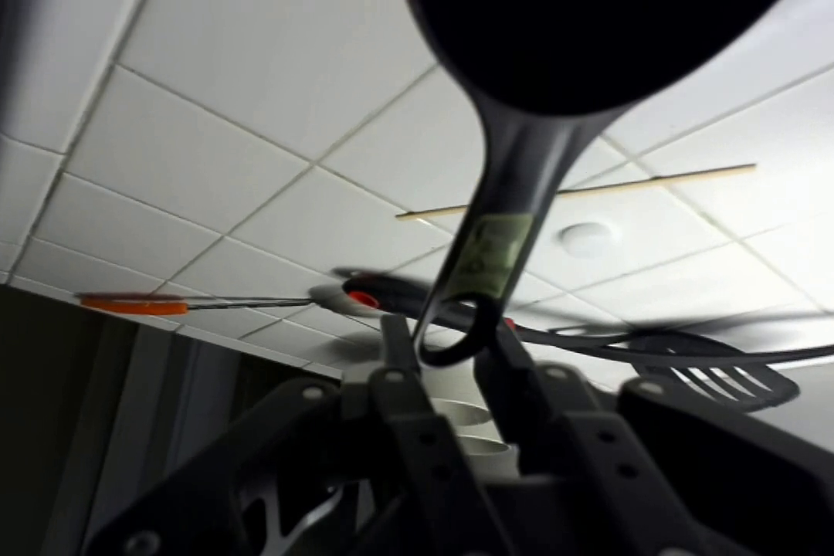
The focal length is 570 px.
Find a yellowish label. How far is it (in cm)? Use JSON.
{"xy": [492, 248], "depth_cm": 12.6}
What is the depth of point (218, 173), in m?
0.324
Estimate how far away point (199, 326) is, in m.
0.575
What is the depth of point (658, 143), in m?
0.266
